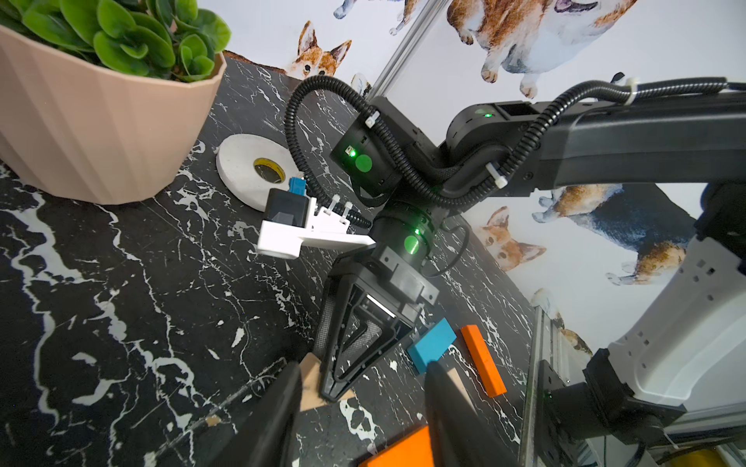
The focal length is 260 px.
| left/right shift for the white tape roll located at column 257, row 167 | left: 14 cm |
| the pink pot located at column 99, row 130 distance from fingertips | 19 cm |
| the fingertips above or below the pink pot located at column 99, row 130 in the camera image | below |
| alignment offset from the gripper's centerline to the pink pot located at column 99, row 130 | left: 16 cm and up: 7 cm |
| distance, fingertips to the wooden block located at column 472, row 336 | 35 cm |
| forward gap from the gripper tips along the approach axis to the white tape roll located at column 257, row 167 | 27 cm |
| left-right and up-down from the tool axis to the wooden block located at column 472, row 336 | right: 16 cm and down: 22 cm |
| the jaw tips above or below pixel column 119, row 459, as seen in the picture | above |
